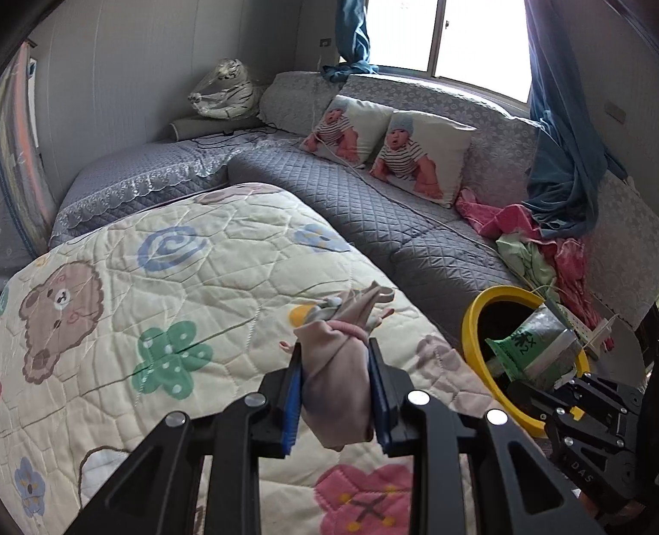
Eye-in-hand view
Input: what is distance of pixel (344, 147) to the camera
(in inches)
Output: 44.5 in
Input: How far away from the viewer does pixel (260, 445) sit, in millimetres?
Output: 61 mm
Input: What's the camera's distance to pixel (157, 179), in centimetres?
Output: 98.2 cm
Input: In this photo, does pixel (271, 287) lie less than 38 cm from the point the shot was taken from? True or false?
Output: true
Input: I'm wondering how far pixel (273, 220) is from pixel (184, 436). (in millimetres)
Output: 370 mm
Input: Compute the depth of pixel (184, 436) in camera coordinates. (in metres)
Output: 0.056 m
